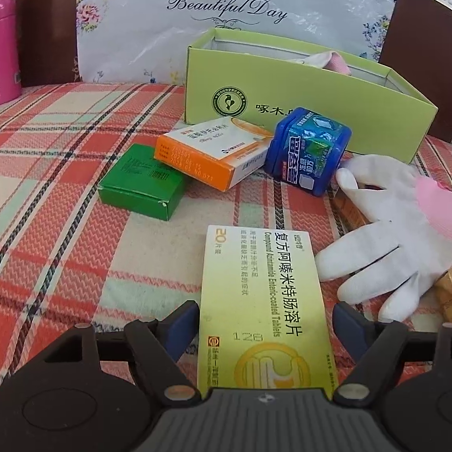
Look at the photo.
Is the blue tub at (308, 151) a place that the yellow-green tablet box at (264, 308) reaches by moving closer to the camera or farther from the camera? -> Farther
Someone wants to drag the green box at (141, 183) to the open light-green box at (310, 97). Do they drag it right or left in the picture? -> Right
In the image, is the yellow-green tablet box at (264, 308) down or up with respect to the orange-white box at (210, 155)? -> Down
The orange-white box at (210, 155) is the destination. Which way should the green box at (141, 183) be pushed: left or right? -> Right
